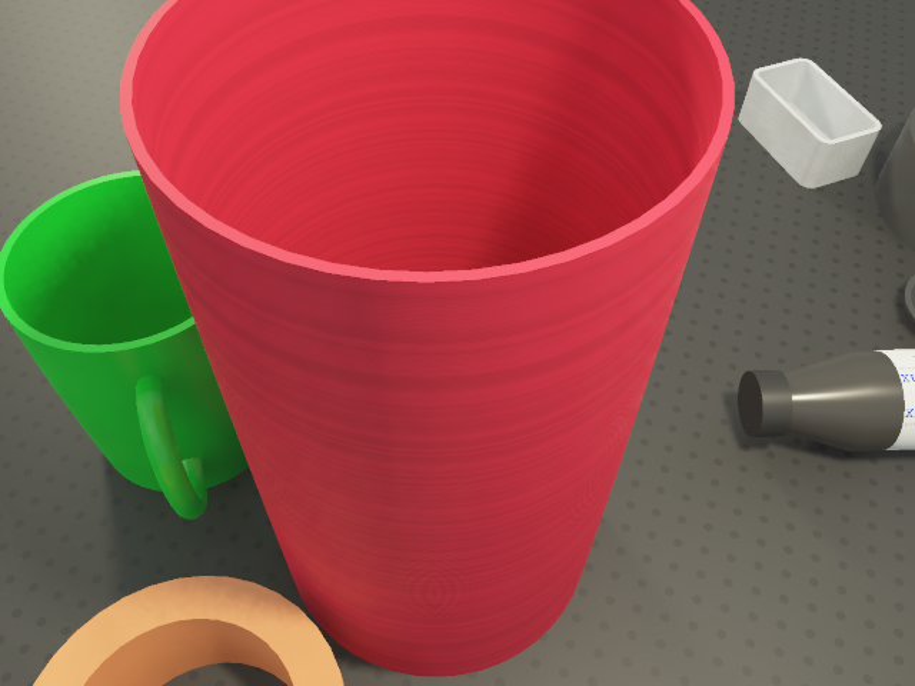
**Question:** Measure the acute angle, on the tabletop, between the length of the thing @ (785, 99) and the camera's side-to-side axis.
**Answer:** 68 degrees

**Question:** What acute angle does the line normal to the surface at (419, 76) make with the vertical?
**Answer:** 90 degrees

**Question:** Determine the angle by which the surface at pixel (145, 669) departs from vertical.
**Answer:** 0 degrees

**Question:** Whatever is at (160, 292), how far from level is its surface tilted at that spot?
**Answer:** 87 degrees

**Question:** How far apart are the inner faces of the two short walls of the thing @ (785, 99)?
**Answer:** 2.7 inches

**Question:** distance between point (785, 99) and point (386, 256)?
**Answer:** 13.7 inches

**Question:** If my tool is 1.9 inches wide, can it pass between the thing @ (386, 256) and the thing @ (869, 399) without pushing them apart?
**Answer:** yep

